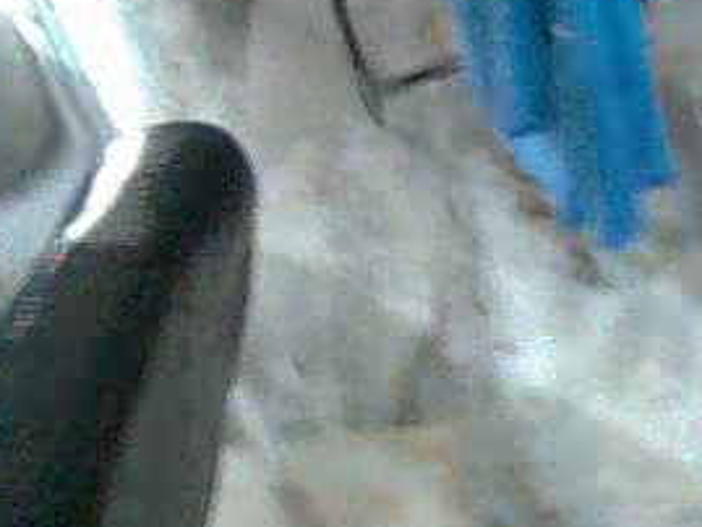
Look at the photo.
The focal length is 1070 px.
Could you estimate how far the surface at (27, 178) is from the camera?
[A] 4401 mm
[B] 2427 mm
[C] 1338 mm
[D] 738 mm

D

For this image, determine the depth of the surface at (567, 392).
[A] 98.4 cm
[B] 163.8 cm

A

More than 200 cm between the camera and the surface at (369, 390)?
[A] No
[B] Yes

A

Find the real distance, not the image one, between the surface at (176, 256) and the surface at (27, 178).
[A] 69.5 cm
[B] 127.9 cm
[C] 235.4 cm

A

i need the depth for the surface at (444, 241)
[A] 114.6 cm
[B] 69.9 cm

A

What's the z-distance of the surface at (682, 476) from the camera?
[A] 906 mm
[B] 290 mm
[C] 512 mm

A

